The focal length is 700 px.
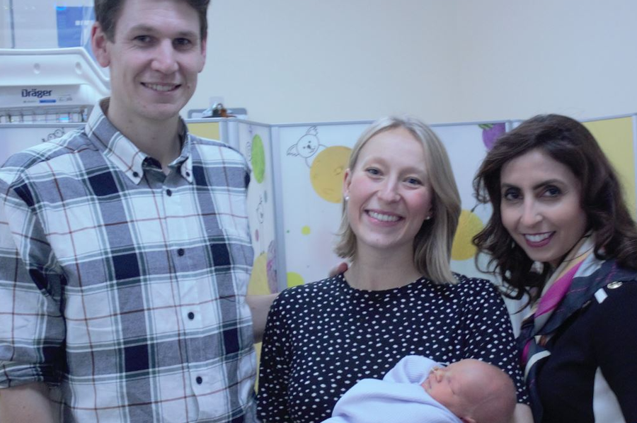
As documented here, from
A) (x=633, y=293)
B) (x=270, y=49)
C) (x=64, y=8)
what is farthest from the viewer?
(x=270, y=49)

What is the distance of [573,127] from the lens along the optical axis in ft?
4.74

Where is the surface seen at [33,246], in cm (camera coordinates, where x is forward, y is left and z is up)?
(128, 51, -6)

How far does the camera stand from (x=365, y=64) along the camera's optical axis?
13.7 ft

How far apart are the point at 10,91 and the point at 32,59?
4.9 inches

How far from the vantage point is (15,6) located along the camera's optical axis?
351 cm

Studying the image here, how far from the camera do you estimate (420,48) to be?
4251 mm

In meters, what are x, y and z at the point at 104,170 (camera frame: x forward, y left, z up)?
(1.40, 0.42, 0.08)

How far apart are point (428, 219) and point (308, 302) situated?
322mm

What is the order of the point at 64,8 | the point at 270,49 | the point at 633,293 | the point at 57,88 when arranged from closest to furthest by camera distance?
the point at 633,293 → the point at 57,88 → the point at 64,8 → the point at 270,49

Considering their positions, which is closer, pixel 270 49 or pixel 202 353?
pixel 202 353

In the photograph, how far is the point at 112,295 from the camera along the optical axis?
1.34 metres

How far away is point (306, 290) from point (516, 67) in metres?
2.55

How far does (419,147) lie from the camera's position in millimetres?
1500

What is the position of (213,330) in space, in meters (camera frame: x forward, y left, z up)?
(1.42, 0.21, -0.24)

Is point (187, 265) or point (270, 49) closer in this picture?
point (187, 265)

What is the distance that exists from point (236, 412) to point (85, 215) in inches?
19.6

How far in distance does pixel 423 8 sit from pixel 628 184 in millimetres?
2282

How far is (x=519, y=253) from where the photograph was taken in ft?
5.42

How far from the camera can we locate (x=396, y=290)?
4.88 feet

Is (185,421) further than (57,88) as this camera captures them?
No

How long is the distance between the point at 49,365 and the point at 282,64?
2979mm

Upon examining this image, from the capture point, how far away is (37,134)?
6.94ft
